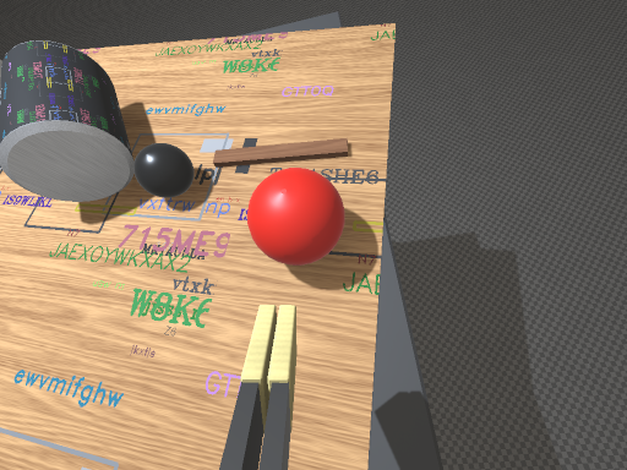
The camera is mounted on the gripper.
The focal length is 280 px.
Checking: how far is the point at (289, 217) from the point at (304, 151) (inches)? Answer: 4in
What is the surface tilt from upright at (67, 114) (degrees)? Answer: 49 degrees
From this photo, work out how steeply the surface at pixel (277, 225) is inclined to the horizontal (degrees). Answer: 36 degrees
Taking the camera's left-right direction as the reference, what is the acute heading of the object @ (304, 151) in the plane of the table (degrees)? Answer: 2 degrees
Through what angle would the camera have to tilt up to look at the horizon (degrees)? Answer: 65 degrees
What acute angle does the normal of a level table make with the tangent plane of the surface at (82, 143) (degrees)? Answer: 0 degrees
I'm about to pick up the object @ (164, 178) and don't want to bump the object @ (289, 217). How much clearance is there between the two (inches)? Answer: 3in
